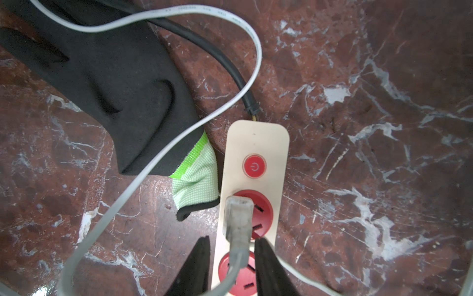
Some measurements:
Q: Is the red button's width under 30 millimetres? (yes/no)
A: yes
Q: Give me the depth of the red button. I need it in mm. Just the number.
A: 123
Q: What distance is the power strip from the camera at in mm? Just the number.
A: 121
